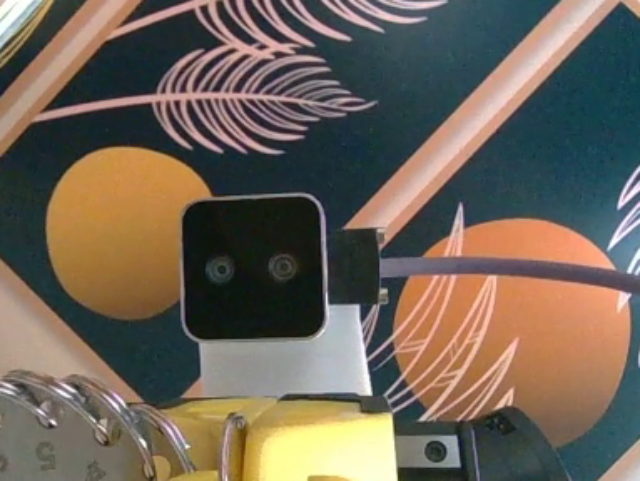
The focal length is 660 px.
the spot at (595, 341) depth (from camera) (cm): 67
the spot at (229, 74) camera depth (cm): 67
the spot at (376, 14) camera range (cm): 67
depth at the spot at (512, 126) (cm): 67
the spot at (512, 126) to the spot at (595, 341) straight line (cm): 23
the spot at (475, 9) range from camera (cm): 67
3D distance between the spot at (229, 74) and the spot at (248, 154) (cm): 8
